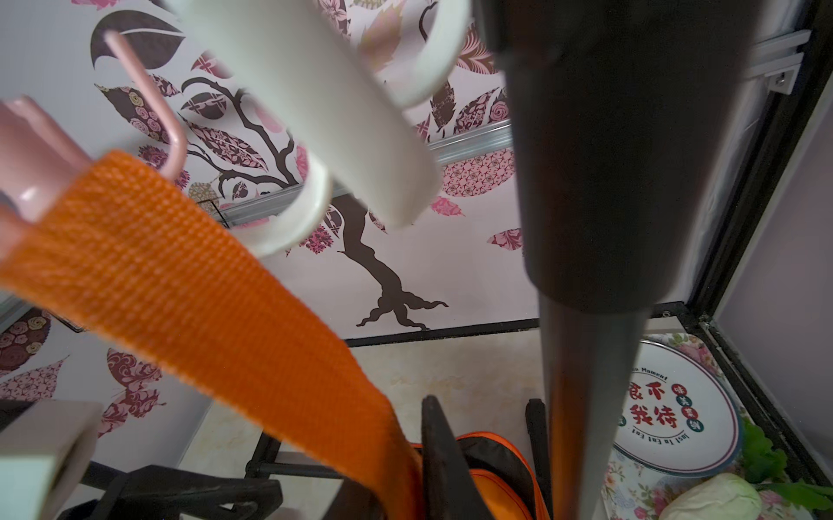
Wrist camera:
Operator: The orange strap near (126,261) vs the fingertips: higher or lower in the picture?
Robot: higher
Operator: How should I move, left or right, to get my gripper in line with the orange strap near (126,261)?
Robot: left
